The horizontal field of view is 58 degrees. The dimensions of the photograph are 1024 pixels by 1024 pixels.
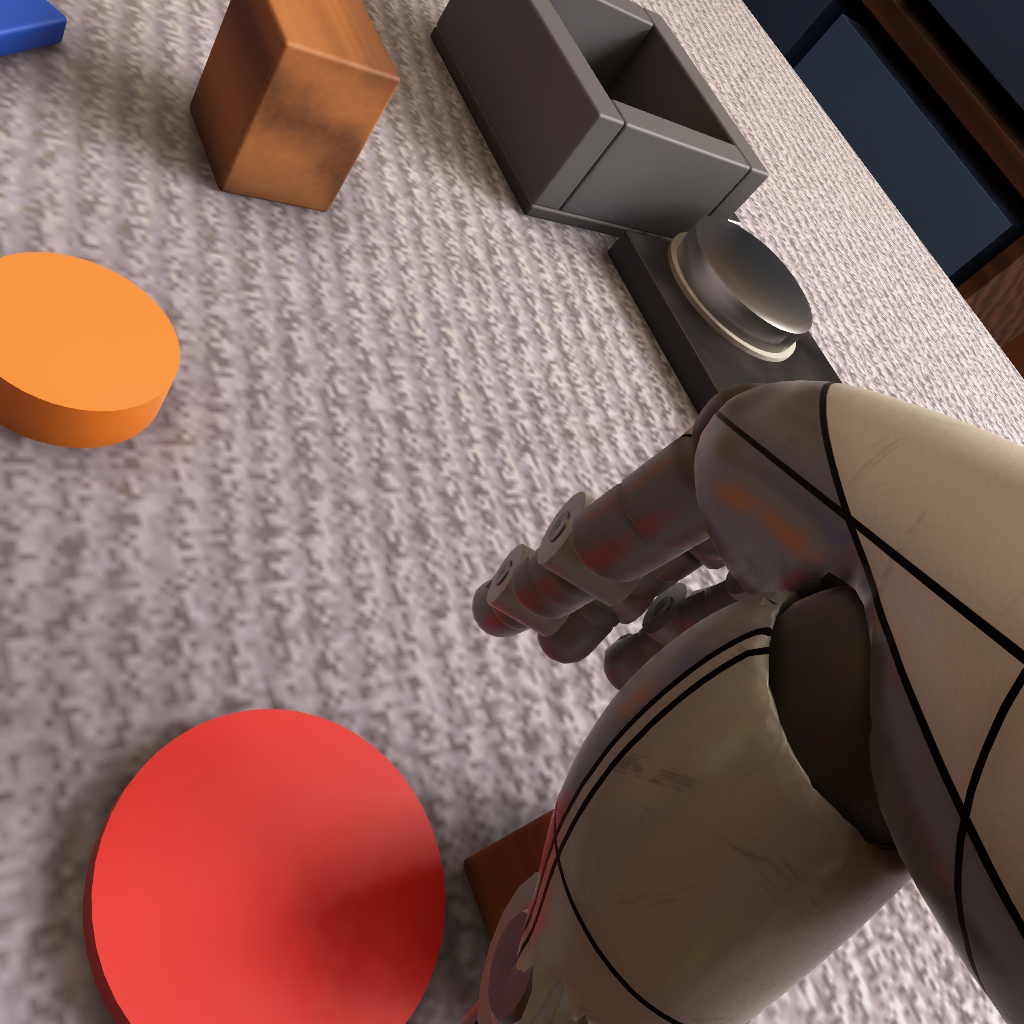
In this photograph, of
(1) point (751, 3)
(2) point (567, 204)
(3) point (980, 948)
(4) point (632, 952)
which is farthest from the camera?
(1) point (751, 3)

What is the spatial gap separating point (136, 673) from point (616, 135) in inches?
14.29

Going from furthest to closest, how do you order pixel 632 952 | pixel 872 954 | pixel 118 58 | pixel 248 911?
pixel 118 58, pixel 872 954, pixel 248 911, pixel 632 952

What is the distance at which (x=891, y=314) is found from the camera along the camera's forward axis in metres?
0.76

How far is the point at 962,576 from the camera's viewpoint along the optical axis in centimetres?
7.3

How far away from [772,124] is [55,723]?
2.761 feet

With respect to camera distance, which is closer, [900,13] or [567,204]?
[567,204]

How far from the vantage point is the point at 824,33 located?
192.7 cm

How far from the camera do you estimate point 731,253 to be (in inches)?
20.74

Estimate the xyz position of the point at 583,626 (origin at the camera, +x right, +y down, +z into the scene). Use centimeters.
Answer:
(1.7, 2.7, 22.1)

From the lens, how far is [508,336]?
16.84 inches

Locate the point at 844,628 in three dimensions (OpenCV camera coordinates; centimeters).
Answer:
(3.0, 1.0, 8.3)

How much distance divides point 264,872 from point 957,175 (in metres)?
1.84

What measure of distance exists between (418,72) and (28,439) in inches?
13.99

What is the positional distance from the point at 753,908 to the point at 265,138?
345 mm

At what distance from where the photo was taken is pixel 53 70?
0.35m

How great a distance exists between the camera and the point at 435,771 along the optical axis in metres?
0.28

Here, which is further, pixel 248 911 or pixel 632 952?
pixel 248 911

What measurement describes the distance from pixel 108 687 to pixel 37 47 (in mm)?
264

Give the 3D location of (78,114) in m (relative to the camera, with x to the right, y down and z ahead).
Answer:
(-0.164, -0.150, 0.349)

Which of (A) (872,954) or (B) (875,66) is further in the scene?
(B) (875,66)

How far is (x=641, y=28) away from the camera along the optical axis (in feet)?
1.93

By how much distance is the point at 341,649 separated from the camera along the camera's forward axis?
11.16 inches
